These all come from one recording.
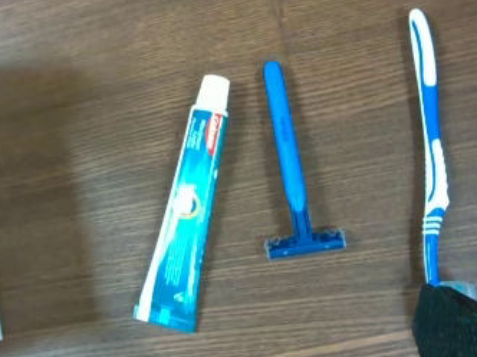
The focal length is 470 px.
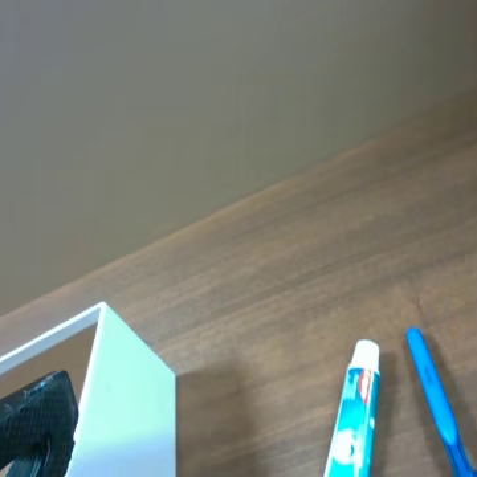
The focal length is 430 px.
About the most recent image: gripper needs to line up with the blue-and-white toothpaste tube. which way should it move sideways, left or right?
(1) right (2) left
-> (1)
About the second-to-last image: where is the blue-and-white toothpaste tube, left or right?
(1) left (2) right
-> (1)
